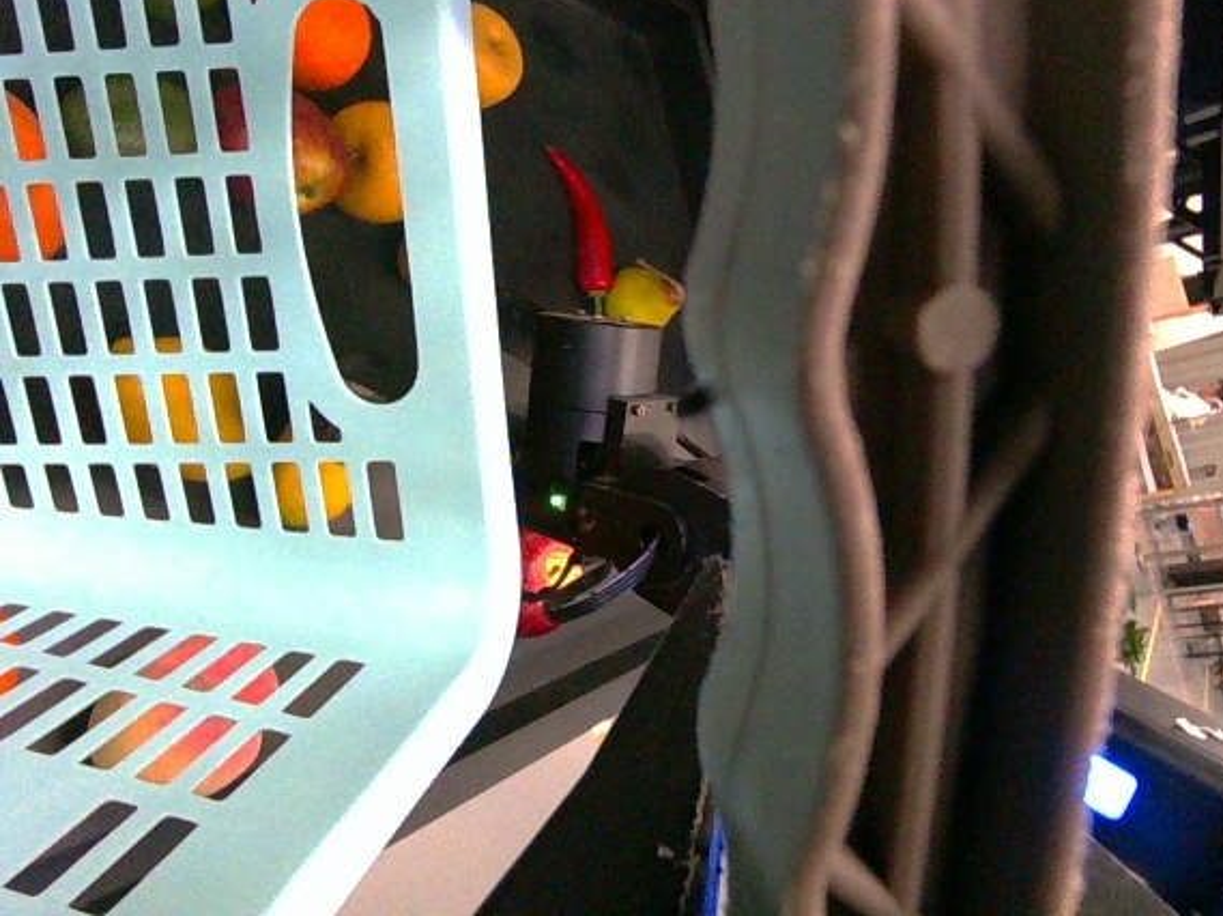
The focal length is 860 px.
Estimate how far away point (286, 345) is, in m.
0.225
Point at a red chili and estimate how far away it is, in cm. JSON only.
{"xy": [594, 237], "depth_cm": 78.5}
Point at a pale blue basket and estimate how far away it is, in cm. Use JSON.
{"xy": [409, 616], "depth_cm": 22.7}
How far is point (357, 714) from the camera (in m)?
0.202
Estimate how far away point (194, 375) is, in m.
0.227
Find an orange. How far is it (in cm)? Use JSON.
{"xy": [35, 142], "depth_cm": 23.1}
